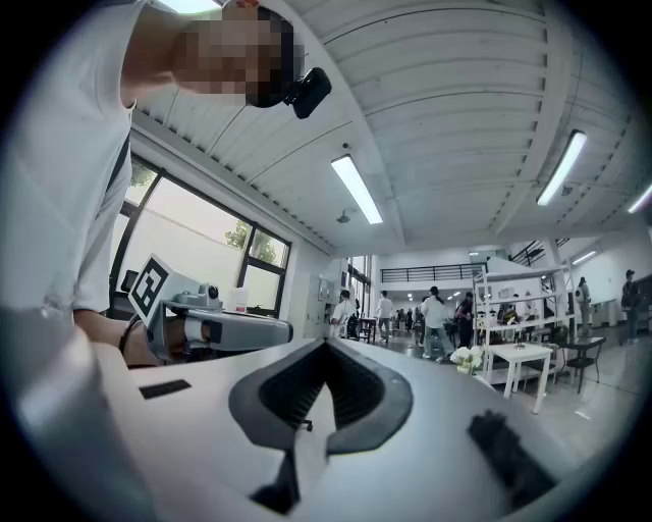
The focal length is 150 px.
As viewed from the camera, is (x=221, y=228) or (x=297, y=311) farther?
(x=297, y=311)

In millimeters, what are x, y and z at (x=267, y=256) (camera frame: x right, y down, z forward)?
(-1170, -120, 2889)

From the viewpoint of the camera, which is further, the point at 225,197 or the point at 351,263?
the point at 351,263

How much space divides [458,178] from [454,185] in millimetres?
116

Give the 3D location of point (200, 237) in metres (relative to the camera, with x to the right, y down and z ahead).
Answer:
(-1.881, -0.378, 1.886)

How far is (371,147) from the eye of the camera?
50.44 inches

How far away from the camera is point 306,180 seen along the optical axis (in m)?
2.02

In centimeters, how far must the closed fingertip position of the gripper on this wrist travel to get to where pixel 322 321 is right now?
305.6

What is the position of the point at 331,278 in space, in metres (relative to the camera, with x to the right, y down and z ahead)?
(0.113, 0.434, 4.061)

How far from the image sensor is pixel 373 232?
3214 millimetres

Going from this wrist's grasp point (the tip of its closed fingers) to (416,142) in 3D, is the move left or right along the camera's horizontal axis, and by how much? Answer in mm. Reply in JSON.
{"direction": "right", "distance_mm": 937}

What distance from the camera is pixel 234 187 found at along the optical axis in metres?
1.94

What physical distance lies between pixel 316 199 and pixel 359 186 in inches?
39.40

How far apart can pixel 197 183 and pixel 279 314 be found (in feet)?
8.66

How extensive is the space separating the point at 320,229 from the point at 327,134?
2133mm

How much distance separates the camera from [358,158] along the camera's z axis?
157.8cm

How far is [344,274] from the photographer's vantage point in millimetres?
4569

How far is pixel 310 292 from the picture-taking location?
271.4 centimetres

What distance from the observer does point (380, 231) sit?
3128mm

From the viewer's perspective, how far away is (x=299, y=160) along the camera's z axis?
1.69 metres

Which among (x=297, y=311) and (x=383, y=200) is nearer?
(x=383, y=200)

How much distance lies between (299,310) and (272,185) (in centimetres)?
213.1

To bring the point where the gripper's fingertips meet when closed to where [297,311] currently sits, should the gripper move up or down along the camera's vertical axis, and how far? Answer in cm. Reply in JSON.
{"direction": "down", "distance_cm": 82.2}

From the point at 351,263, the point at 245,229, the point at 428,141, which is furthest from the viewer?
the point at 351,263

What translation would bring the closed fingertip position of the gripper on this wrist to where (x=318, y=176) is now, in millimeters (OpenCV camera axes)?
(-115, -1219, 1827)

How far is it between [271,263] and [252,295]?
0.73m

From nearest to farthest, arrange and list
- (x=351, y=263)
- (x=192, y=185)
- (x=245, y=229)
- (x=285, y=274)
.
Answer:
(x=192, y=185), (x=245, y=229), (x=285, y=274), (x=351, y=263)
